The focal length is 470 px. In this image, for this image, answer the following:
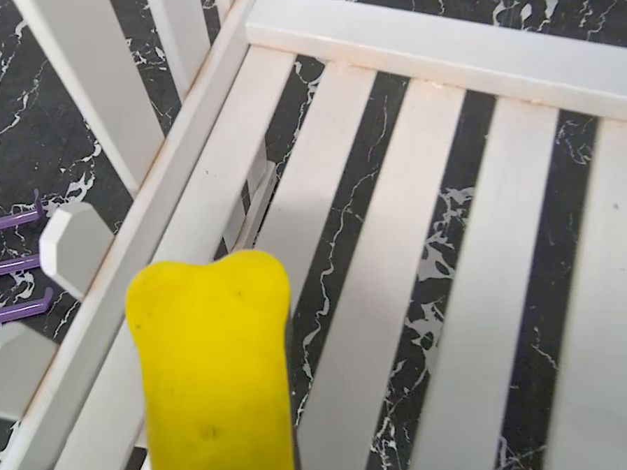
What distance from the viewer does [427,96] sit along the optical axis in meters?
0.183

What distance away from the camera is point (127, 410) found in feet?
0.419

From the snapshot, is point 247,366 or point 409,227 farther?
point 409,227

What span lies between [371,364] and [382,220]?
4.5 centimetres

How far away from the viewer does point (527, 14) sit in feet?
1.280

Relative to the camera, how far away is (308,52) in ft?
0.620

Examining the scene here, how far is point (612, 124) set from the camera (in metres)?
0.180

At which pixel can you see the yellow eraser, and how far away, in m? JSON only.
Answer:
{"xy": [212, 374], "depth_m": 0.085}

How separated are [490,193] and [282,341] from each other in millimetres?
103

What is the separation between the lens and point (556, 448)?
136 millimetres

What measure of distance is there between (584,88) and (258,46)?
0.114 meters

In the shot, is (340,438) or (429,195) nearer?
(340,438)

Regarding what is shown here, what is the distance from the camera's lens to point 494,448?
134 mm

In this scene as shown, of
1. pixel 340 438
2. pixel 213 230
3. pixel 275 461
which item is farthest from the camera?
pixel 213 230

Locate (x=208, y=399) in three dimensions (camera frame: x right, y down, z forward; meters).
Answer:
(-0.020, 0.028, 0.084)

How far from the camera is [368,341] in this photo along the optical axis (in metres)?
0.144

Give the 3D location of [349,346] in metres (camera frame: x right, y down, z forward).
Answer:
(0.009, 0.031, 0.144)

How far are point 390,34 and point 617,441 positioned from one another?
13.9cm
